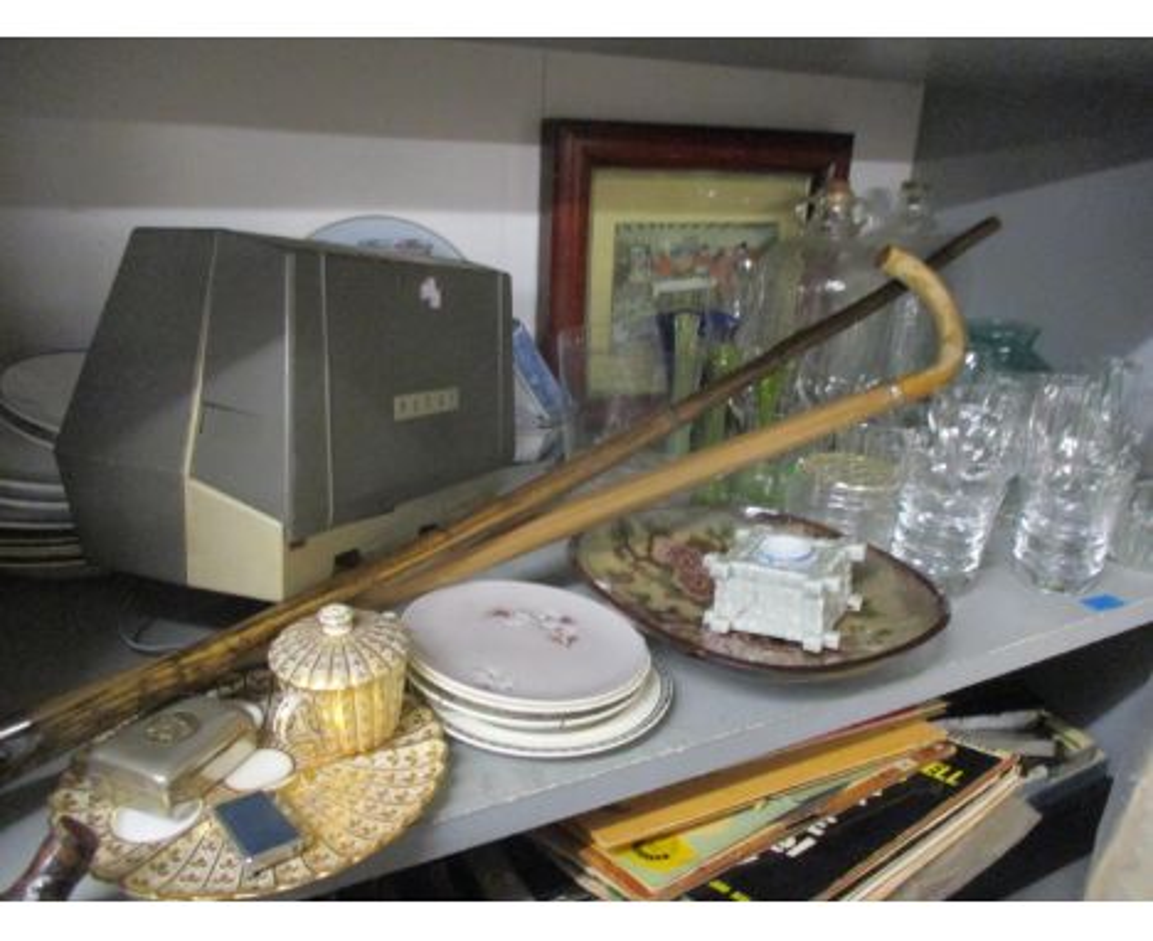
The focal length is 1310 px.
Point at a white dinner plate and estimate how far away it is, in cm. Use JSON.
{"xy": [525, 646], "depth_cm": 95.3}
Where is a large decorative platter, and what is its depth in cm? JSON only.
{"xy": [311, 804], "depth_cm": 80.0}
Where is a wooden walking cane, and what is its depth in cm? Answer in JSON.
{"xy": [723, 452], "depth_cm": 98.3}
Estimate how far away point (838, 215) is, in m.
1.412
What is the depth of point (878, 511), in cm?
119.3
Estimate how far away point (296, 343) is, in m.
0.891
